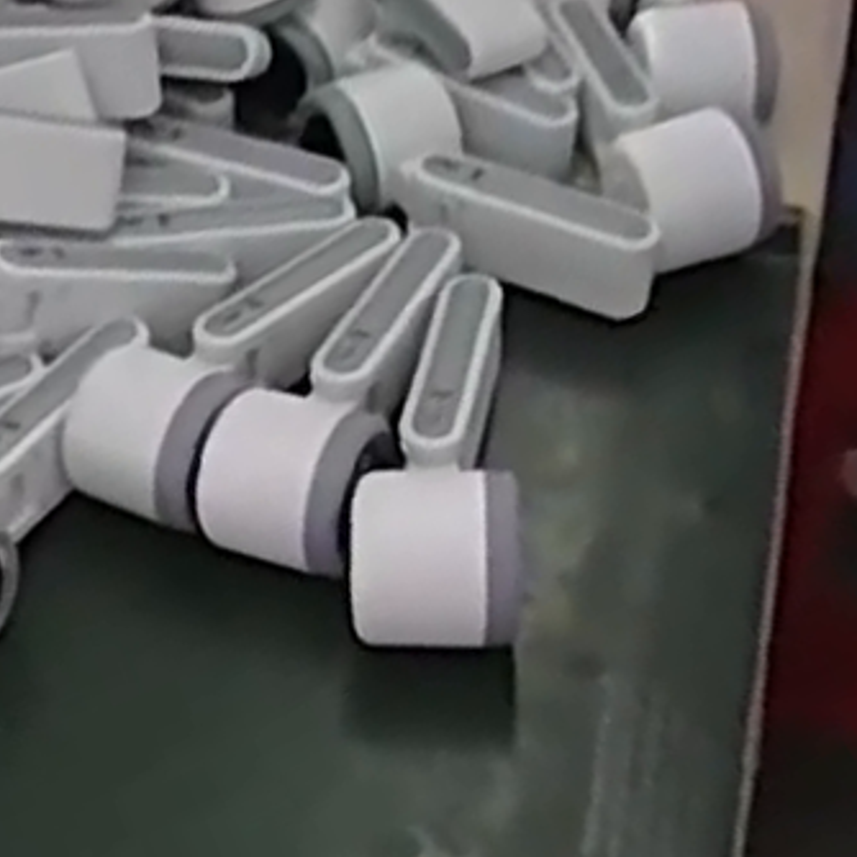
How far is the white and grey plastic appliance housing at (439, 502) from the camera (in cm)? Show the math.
Endpoints: (451, 278), (451, 649)
True size ≈ 13.1 cm
Size in the image = 649 − 278 = 371 px
Focal length ≈ 1800 px
Depth = focal length × true size ÷ size in the image = 1800 × 13.1 ÷ 371 = 63.6 cm
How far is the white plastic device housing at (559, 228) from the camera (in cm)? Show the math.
Endpoints: (397, 205), (764, 146)
True size ≈ 14.8 cm
Size in the image = √((764 − 397)² + (205 − 146)²) = 372 px
Depth = focal length × true size ÷ size in the image = 1800 × 14.8 ÷ 372 = 71.6 cm
